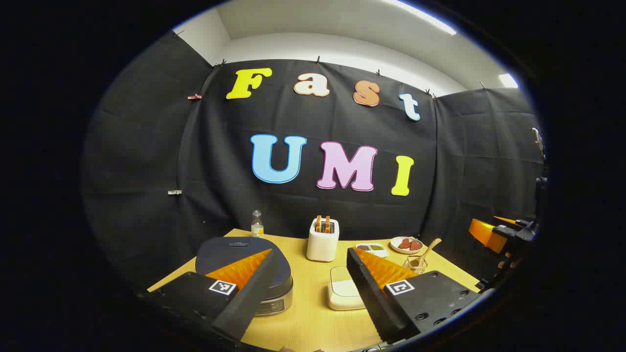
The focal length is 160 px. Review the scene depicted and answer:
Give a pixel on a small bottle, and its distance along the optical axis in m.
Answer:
(257, 225), 0.721 m

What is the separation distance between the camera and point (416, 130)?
2.711 ft

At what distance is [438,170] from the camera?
2.659 ft

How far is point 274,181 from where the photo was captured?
34.30 inches

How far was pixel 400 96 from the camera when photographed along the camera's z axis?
2.742 feet

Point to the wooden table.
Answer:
[313,318]

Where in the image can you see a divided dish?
(371,249)

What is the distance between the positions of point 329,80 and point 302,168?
702 mm

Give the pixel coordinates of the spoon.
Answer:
(430, 247)

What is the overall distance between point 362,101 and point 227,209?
1.14 meters

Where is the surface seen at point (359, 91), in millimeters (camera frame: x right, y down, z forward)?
(290, -637, 830)

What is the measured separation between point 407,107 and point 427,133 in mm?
246

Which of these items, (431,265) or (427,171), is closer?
(431,265)

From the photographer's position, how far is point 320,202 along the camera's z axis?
86.3 cm

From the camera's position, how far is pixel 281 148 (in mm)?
877

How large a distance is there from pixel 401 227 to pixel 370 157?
51.1 cm

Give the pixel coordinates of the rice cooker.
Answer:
[234, 249]

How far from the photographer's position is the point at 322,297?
1.166ft

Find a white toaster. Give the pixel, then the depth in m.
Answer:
[323, 239], 0.582 m

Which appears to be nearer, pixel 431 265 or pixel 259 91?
pixel 431 265

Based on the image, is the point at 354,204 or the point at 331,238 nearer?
the point at 331,238

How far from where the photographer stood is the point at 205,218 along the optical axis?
0.82 meters

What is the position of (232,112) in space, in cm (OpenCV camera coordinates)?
(-54.6, -50.4, 85.8)
